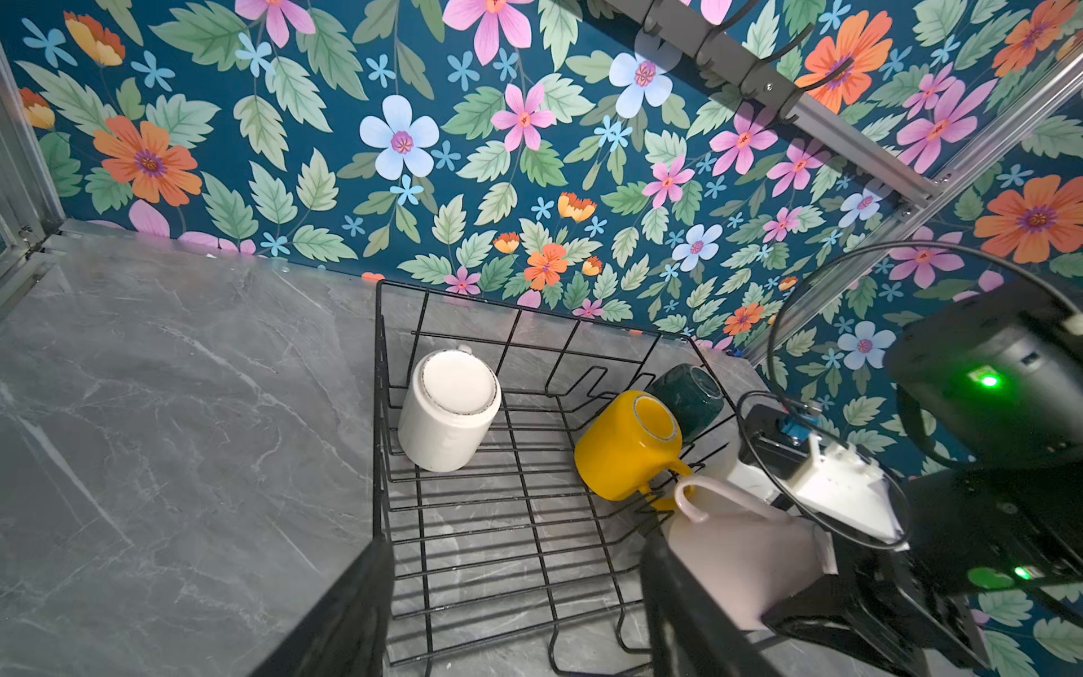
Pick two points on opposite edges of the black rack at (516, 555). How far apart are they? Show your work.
Real size: about 45.0 cm
Edge pixels: (486, 647), (547, 311)
Size in the image = sqrt((547 - 486)^2 + (647 - 311)^2) = 341 px
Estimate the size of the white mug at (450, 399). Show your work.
Real size: about 10.9 cm
Edge pixels: (417, 464), (473, 356)
Size in the image = sqrt((473 - 417)^2 + (464 - 356)^2) = 122 px
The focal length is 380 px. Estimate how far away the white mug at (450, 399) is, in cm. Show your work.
Depth = focal length * real size / size in the image = 380 * 10.9 / 122 = 34.0 cm
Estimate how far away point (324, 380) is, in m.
0.404
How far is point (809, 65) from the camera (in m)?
0.476
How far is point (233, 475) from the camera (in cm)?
31.3
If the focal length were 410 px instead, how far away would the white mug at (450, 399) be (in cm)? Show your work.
Depth = focal length * real size / size in the image = 410 * 10.9 / 122 = 36.6 cm
